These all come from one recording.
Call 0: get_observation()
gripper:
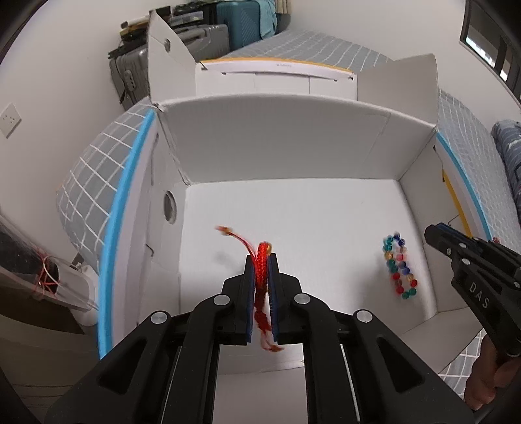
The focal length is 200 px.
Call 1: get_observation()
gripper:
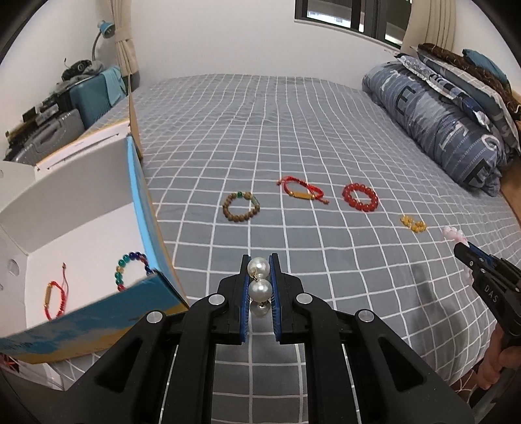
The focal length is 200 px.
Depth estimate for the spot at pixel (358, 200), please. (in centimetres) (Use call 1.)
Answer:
34.5 cm
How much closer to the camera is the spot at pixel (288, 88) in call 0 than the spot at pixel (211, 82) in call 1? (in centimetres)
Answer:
52.8 cm
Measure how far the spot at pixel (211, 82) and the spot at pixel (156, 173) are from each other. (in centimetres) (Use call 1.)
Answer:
78.9 cm
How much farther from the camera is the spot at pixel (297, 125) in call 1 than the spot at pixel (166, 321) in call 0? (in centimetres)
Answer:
53.4 cm
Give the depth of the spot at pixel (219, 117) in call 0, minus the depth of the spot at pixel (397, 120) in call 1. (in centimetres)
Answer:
-57.6 cm
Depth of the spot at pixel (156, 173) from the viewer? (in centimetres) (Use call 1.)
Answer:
37.1 cm
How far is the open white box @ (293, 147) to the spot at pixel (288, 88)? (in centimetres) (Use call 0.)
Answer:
22.2 cm
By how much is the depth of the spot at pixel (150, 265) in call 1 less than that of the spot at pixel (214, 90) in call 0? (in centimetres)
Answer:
21.6 cm
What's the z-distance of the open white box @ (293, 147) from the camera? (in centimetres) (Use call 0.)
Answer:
21.0 cm
